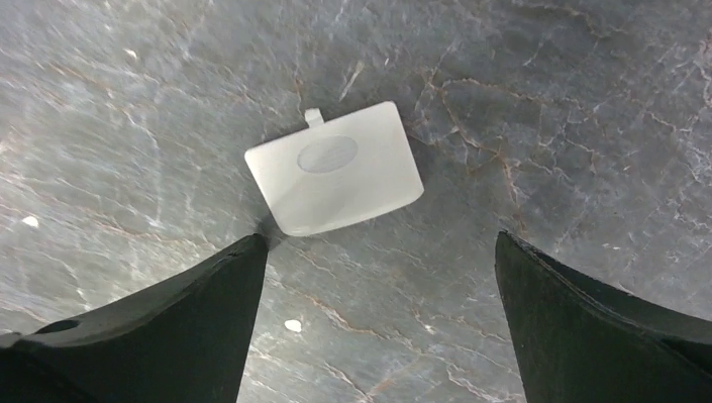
Operator: Out of the point at (711, 232) and the point at (441, 33), which one is the farther away?
Robot: The point at (711, 232).
Operator: What's the depth of the point at (509, 56) in this frame? (Unit: inches)
Robot: Looks like 4.8 inches.
Operator: Work out whether the point at (401, 77) or the point at (342, 215) is the more distant one.
Robot: The farther one is the point at (342, 215).
Operator: Give me the range from the camera to the point at (88, 287). (Unit: inches)
Robot: It's roughly 6.6 inches from the lens.
Operator: Measure how far the point at (509, 56) and the point at (401, 77) are from each other. (Unit: inches)
Robot: That's roughly 1.2 inches.
Operator: The point at (441, 33) is how far from the point at (396, 326)? (Unit: inches)
Robot: About 4.5 inches, straight-line.
